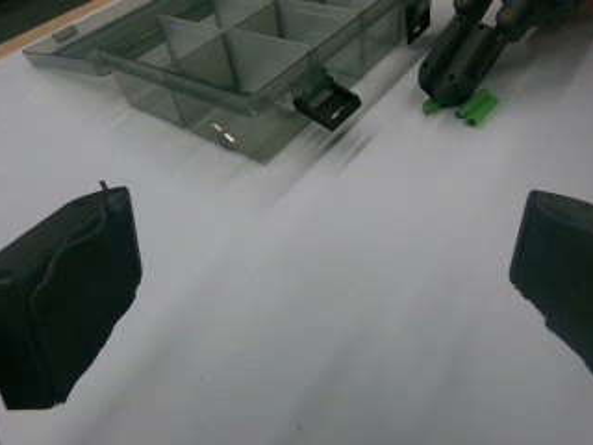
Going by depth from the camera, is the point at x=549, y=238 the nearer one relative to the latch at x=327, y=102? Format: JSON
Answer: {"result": true}
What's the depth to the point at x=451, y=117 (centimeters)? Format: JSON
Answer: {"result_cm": 22.1}
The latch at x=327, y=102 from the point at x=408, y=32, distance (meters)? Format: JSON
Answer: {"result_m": 0.103}
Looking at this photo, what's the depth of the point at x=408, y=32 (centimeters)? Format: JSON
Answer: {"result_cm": 26.5}
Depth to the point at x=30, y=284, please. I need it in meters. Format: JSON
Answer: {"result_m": 0.061}
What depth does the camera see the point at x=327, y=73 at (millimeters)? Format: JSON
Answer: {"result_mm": 221}
